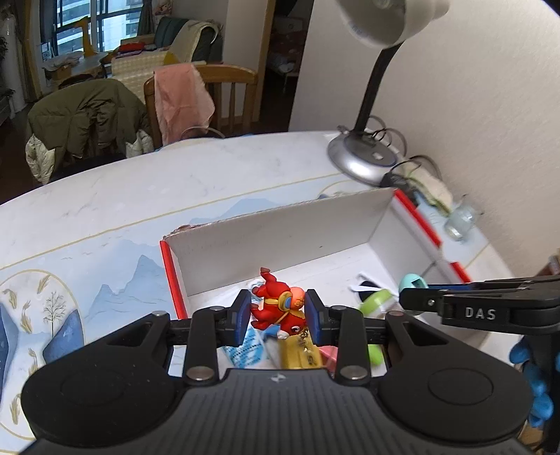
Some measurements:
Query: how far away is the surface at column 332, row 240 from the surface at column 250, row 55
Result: Looks like 1.95 m.
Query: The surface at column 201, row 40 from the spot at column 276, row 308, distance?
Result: roughly 1.99 m
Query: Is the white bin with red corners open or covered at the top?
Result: Open at the top
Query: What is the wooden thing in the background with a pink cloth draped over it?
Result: It is a wooden chair.
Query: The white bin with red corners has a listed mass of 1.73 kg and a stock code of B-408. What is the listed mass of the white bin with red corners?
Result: 1.73 kg
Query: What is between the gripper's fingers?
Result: A small red and orange object is between the gripper's fingers.
